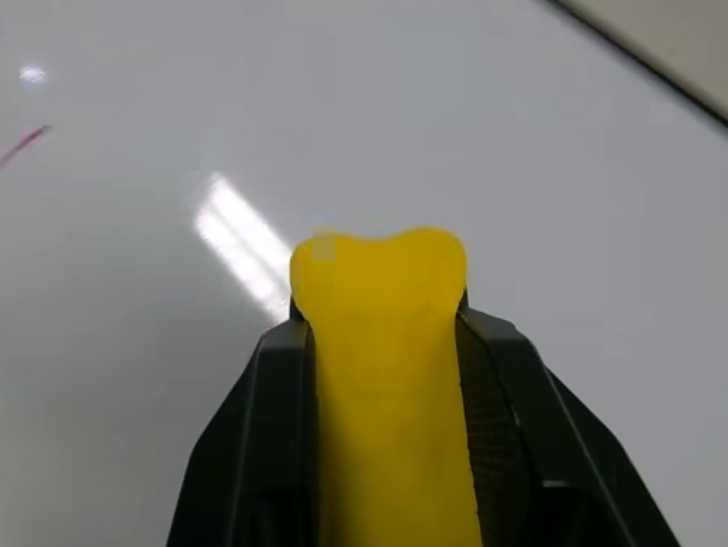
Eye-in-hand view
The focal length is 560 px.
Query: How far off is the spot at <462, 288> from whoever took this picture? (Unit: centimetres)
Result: 9.9 centimetres
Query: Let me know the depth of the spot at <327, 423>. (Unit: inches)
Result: 3.4 inches
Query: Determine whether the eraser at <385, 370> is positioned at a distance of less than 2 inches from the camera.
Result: no
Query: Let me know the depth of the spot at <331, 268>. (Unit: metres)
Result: 0.101 metres
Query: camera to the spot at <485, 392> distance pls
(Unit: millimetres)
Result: 78 millimetres
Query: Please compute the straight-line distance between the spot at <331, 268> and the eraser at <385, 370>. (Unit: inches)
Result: 0.8 inches
